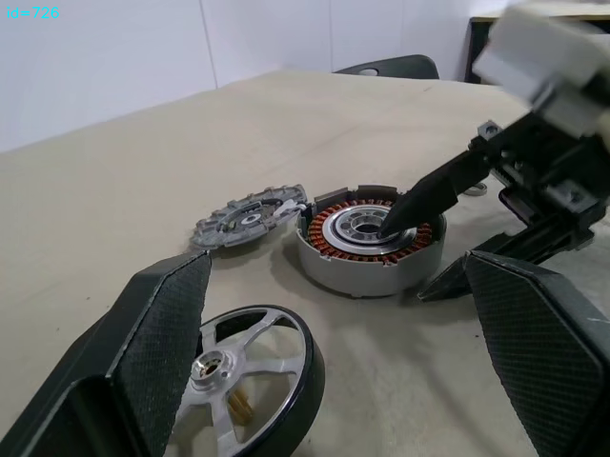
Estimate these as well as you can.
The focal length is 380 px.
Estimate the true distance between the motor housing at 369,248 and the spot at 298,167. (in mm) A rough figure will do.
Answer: 179
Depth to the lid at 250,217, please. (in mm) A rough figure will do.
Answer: 268
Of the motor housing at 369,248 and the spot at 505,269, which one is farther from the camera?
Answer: motor housing at 369,248
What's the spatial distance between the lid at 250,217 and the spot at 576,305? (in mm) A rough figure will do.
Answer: 222
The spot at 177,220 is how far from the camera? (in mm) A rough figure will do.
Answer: 308
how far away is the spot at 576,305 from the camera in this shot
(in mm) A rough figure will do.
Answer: 66
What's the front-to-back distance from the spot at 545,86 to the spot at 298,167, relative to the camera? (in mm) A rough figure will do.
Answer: 243
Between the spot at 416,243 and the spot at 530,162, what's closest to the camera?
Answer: spot at 530,162
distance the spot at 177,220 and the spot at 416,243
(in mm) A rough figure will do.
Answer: 193
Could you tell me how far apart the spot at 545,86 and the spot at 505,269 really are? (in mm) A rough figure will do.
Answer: 86
